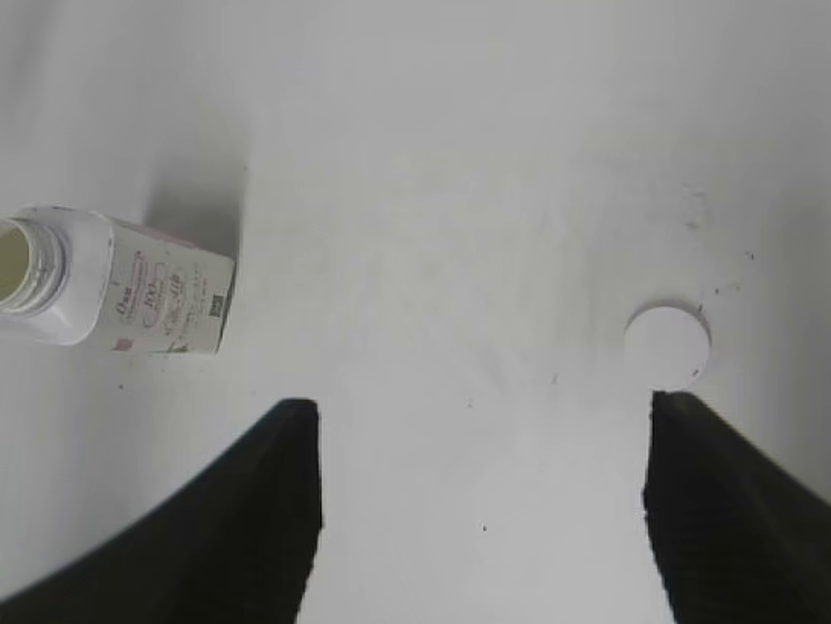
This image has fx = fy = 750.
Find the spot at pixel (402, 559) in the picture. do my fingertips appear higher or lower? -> higher
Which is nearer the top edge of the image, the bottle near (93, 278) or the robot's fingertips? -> the bottle near (93, 278)
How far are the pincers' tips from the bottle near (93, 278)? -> 9.8in
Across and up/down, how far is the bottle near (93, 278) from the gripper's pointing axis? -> 6.2in left, 1.9in down
